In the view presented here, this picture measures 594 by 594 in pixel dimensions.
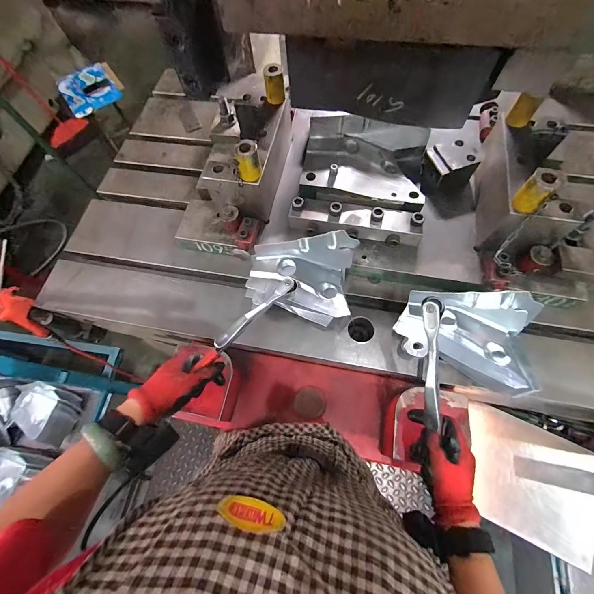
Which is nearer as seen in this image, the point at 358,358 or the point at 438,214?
the point at 358,358

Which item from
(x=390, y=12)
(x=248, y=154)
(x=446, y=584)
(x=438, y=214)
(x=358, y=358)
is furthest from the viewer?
(x=438, y=214)

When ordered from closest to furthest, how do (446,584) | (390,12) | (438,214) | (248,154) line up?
(446,584) < (390,12) < (248,154) < (438,214)

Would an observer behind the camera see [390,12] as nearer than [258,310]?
Yes

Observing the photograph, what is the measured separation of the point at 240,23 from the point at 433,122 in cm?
26.4

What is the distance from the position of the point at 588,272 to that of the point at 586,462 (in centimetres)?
46.0

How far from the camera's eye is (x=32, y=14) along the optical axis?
1.637m

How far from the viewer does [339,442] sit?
436 mm

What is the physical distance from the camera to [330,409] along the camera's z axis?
0.564m

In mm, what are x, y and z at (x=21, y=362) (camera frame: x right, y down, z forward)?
(-592, 142, 623)

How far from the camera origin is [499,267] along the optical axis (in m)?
0.516

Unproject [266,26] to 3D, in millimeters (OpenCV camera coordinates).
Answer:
(-30, -266, 285)

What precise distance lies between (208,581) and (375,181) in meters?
0.603

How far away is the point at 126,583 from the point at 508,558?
3.791ft

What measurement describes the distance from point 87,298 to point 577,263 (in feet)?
3.030

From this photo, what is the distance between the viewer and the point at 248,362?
580 millimetres

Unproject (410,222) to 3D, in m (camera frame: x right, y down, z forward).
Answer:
(0.212, -0.139, 0.543)

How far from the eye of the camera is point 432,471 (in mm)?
383

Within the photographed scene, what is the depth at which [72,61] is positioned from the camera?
1.966 meters

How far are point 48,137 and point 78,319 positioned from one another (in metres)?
1.683

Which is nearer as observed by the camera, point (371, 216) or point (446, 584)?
point (446, 584)

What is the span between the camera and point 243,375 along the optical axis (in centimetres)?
57.6

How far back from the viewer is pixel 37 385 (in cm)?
78.5
